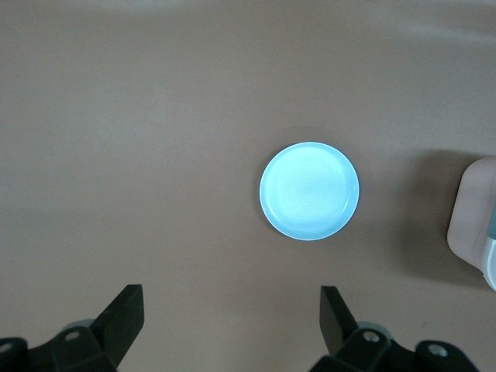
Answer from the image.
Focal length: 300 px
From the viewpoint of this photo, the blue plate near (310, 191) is 57.2 cm away.
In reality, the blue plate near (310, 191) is 18.7 cm wide.
